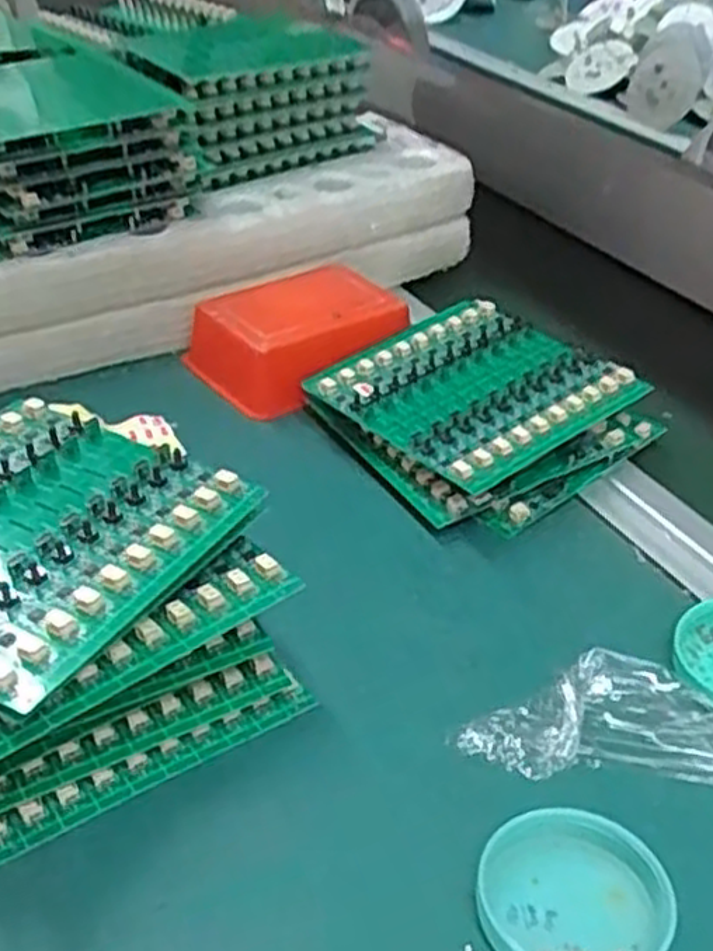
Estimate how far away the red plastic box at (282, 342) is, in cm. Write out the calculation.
Edge pixels: (211, 389), (361, 275)
Physical span ≈ 11.7 cm
Span in pixels = √((361 − 211)² + (389 − 275)²) = 188 px
Focal length ≈ 950 px
Distance from the camera = focal length × physical span / span in pixels = 950 × 11.7 / 188 = 59.1 cm
